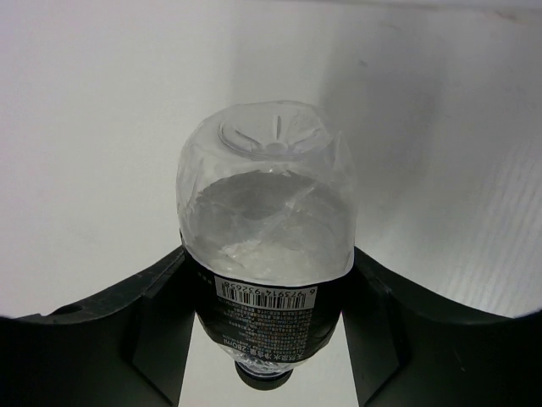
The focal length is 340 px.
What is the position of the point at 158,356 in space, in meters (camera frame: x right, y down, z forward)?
(-0.031, 0.044, 0.094)

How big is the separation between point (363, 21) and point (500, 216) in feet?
0.387

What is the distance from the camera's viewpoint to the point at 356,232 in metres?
0.195

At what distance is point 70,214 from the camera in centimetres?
30.8

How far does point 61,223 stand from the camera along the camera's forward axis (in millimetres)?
318

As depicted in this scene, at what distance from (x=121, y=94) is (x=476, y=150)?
9.17 inches

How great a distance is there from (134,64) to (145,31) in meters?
0.024

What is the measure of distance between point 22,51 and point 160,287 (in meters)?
0.300

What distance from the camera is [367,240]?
0.193 meters

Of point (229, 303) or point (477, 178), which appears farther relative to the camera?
point (477, 178)

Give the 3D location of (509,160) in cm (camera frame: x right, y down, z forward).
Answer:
(11.3, -1.9, 15.5)

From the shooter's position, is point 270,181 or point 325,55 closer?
point 270,181

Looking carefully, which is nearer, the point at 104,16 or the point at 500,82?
the point at 500,82

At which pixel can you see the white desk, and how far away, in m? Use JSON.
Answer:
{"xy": [85, 128], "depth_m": 0.271}

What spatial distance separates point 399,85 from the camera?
0.167 m

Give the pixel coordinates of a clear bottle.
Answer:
(267, 212)

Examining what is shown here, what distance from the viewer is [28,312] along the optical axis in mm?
390

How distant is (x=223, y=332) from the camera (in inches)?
4.44

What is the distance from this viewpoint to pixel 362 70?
0.565ft
